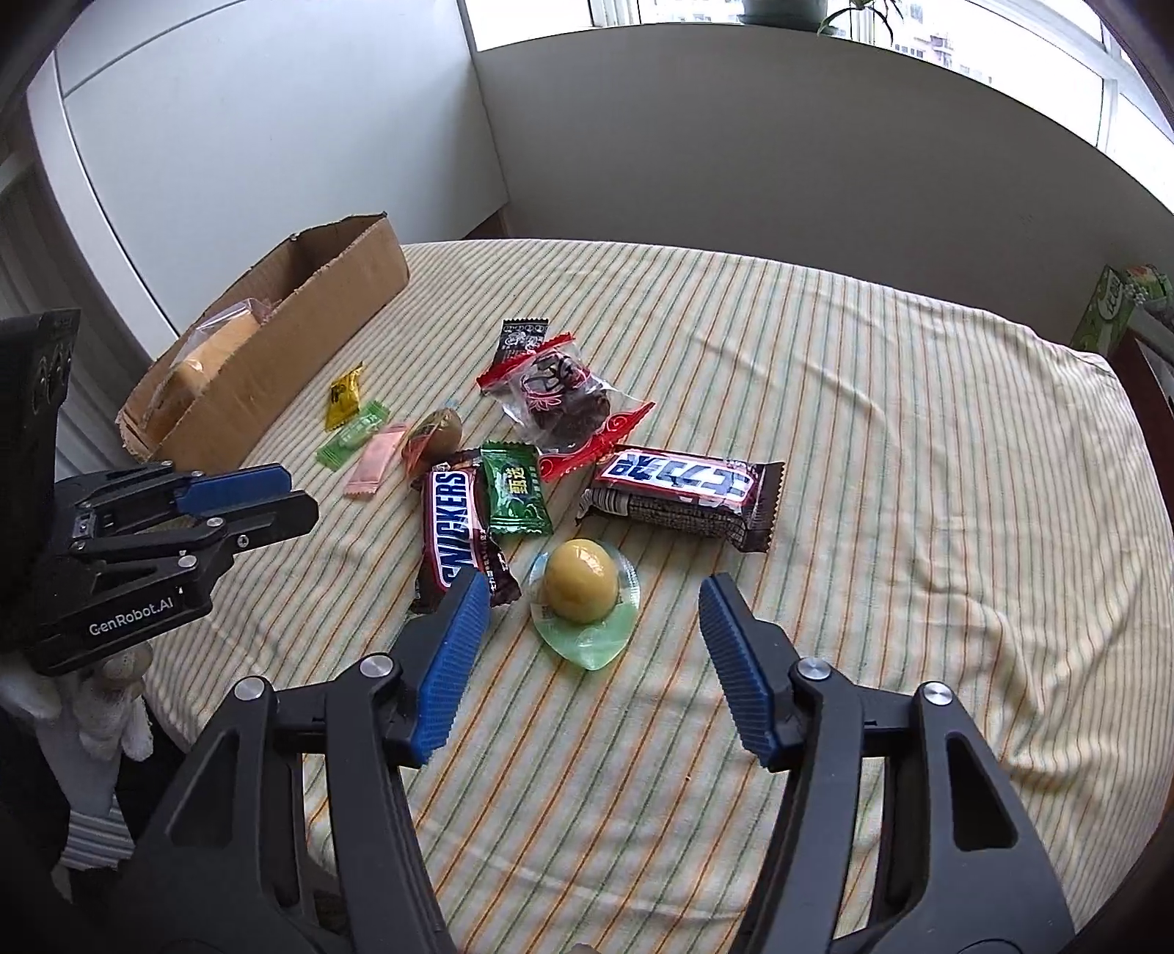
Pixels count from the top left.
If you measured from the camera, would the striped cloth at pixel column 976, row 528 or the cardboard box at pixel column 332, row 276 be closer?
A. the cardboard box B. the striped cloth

B

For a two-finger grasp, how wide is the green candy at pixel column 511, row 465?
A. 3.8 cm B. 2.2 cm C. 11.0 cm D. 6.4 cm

B

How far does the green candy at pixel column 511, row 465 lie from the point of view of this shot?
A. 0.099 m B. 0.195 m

B

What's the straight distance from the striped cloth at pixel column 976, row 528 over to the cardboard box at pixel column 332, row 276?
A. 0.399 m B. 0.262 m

A

